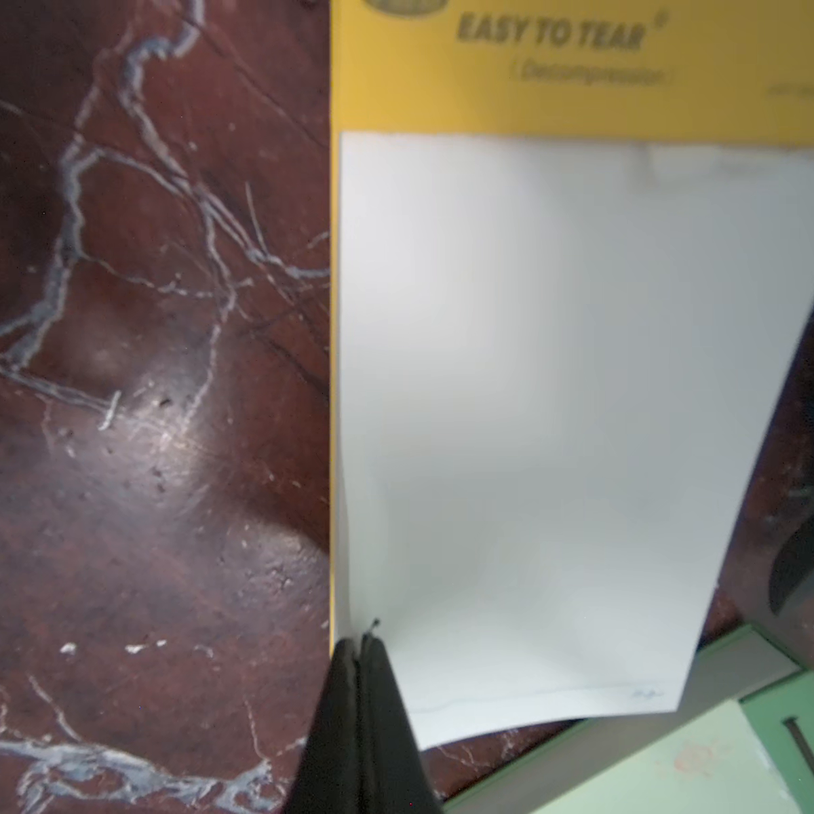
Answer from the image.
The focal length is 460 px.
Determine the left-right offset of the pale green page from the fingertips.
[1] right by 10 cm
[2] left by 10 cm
1

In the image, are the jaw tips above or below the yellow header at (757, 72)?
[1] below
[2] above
1

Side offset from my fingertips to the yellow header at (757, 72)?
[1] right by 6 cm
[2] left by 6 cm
1

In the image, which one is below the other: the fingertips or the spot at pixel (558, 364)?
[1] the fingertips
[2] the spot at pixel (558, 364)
1

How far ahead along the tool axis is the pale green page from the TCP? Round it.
1 cm.

